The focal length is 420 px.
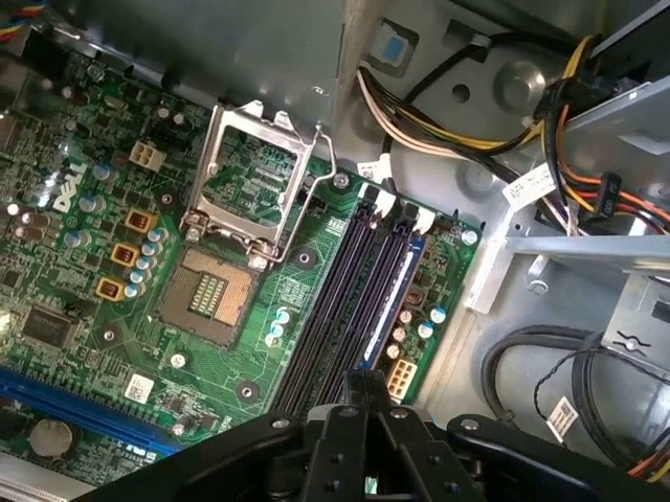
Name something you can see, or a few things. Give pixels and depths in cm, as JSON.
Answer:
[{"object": "ram", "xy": [405, 274], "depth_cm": 19.6}, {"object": "processor socket", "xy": [210, 298], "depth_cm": 20.9}]

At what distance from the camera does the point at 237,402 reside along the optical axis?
213 mm

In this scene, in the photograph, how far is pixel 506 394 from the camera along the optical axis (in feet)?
0.77

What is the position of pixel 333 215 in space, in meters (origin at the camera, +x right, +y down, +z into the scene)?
(-0.001, -0.020, 0.212)

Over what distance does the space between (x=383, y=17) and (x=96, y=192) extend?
0.572 feet

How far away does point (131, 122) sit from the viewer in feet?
0.67

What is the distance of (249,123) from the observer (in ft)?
0.61

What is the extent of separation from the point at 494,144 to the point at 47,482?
0.916 feet

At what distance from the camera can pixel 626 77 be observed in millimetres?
148

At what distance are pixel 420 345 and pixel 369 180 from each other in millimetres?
90

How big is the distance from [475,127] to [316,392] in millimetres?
164

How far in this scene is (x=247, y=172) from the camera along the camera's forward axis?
0.685ft

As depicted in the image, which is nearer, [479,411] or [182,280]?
[182,280]

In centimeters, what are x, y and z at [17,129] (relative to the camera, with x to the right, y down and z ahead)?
(-15.7, -6.2, 20.1)

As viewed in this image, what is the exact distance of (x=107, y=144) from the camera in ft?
0.67

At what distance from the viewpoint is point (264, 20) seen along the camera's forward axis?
10.9 centimetres

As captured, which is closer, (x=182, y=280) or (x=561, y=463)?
(x=561, y=463)

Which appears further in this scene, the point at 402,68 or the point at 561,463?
the point at 402,68
